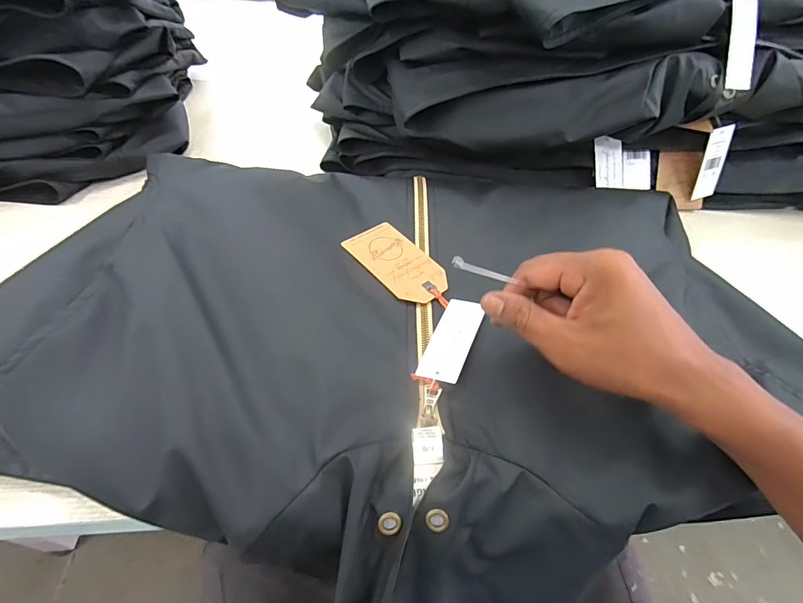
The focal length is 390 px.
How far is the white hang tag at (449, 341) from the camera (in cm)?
30.9
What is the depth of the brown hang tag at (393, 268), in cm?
36.4
